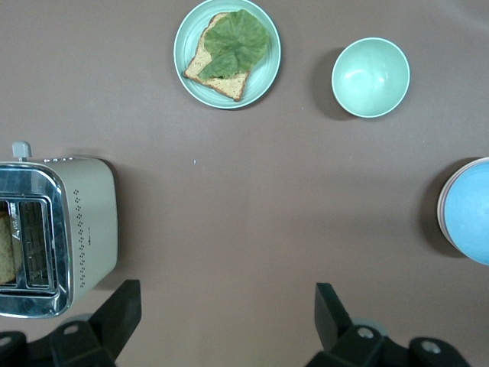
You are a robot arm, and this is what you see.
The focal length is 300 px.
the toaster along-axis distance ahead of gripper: 27.9 cm.
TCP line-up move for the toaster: 27.4 cm left, then 0.5 cm up.
